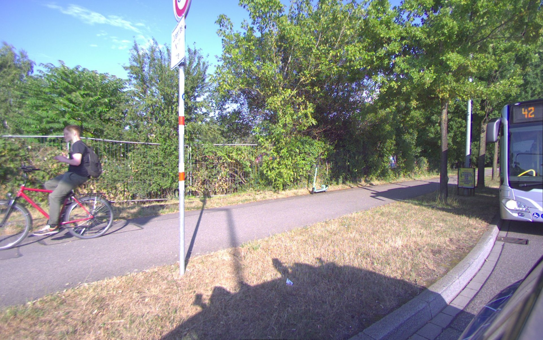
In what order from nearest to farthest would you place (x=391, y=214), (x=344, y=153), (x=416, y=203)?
(x=391, y=214) → (x=416, y=203) → (x=344, y=153)

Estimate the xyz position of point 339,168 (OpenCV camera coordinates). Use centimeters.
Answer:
(366, 7, 1437)

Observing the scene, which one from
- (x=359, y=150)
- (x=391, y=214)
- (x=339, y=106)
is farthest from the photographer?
(x=359, y=150)

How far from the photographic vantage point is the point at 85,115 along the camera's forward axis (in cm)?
851

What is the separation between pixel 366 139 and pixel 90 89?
44.5ft

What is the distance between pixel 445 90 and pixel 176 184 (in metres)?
8.76

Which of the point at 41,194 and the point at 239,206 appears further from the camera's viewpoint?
the point at 239,206

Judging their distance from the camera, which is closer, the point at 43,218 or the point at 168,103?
the point at 43,218

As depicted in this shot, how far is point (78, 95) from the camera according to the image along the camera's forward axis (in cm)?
825

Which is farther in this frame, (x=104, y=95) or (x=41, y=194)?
(x=104, y=95)

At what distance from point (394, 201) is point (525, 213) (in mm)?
3755

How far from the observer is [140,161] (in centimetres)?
892

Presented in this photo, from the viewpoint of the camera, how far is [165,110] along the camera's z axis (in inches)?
356

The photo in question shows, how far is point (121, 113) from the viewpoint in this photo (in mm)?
8766

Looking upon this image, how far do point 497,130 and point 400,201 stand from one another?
4.02 meters

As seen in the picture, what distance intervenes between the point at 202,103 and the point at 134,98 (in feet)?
6.96

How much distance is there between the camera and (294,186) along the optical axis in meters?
11.3

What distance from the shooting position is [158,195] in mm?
10506

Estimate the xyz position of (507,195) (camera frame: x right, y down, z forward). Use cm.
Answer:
(544, 63, 639)

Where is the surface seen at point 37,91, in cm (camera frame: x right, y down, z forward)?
(-743, -231, 904)

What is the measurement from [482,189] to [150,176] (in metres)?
15.9

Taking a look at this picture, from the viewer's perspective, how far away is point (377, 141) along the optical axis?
17702 mm

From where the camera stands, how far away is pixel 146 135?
899 centimetres
